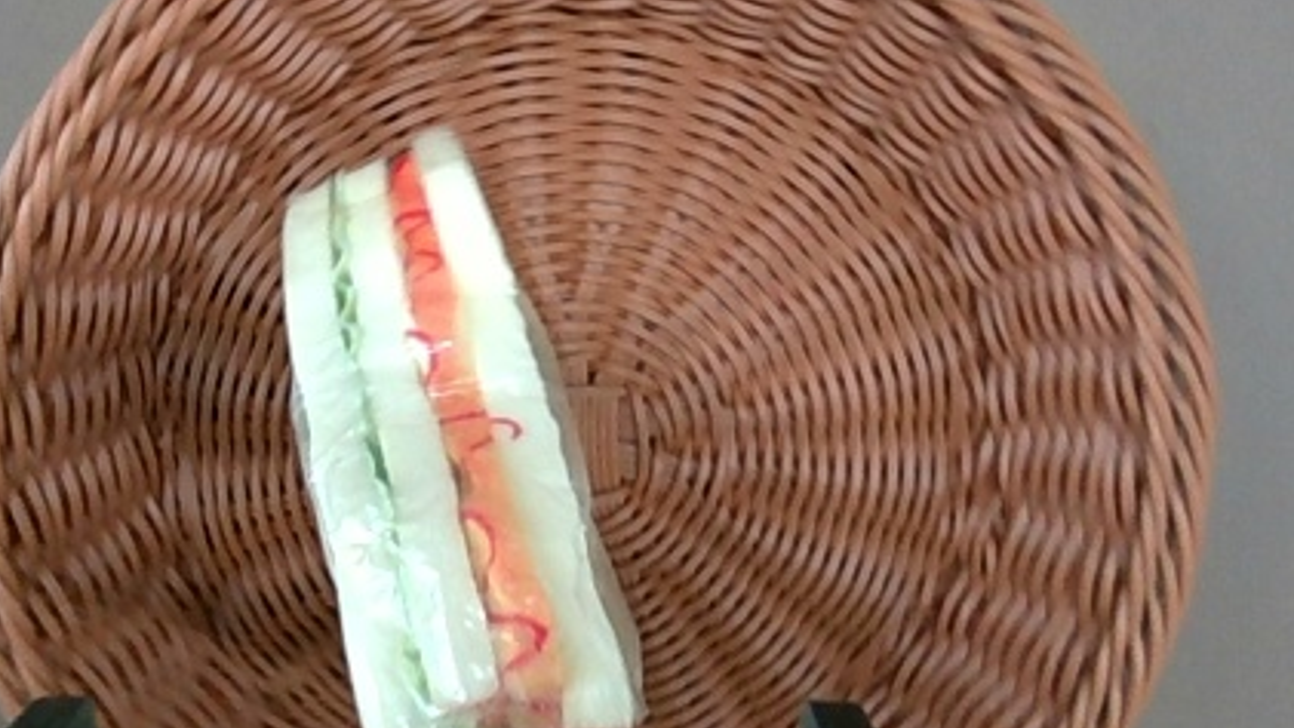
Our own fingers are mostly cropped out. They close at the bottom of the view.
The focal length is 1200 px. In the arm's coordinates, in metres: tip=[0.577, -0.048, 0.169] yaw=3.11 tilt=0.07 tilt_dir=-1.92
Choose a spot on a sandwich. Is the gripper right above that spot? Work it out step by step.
Sandwich: at (447, 489)
Where the gripper would land: (475, 568)
Error right in the image ≈ -0.006 m
Error up in the image ≈ 0.015 m
Image right, in the arm's axes = (cos(yaw), sin(yaw)) = (cos(3.11), sin(3.11)) = (-1.000, 0.032)
Image up, in the arm's axes = (-sin(yaw), cos(yaw)) = (-0.032, -1.000)
Move = error right * image right + error up * image up = -0.006 * (-1.000, 0.032) + 0.015 * (-0.032, -1.000) = (0.006, -0.015) m
Goal = tip + move = (0.577, -0.048) + (0.006, -0.015) = (0.583, -0.063) m
Length of the move = sqrt(0.006^2 + (-0.015)^2) = 0.016 m
Lined up (within 0.02 m)? 0.016 < 0.02, so yes
